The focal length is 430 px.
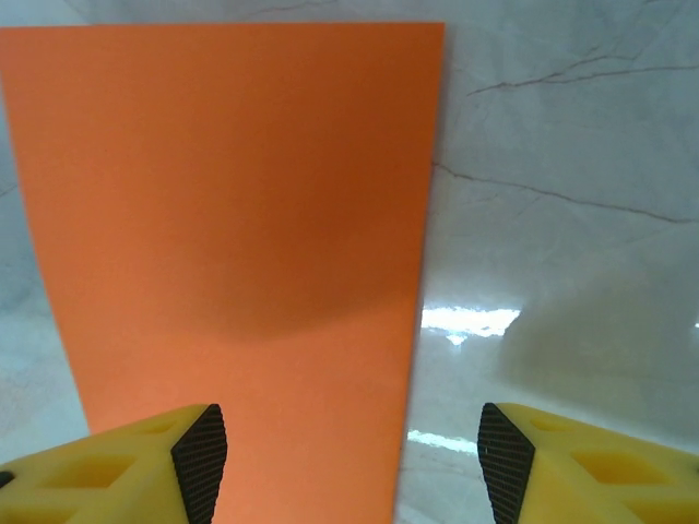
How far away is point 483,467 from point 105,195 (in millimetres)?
121

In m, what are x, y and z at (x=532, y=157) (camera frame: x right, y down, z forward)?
(0.035, -0.020, 0.080)

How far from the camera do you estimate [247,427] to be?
141mm

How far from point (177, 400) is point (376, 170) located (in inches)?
4.25

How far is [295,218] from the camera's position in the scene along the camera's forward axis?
0.104m

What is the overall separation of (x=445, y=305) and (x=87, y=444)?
0.075m

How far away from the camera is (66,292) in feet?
0.473

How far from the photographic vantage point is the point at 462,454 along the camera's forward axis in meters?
0.116

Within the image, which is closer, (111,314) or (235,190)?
(235,190)

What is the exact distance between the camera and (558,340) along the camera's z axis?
0.092 metres

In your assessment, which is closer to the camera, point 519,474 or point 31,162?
point 519,474

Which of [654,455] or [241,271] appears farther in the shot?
[241,271]

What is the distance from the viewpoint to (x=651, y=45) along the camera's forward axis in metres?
0.066

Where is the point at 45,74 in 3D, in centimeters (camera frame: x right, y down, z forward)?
(-8.1, -5.1, 11.5)

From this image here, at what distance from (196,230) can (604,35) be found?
99 mm

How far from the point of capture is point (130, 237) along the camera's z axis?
0.410 ft

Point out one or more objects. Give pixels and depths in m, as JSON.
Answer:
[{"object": "paper", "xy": [229, 197], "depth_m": 0.108}]

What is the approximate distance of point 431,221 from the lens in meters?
0.093
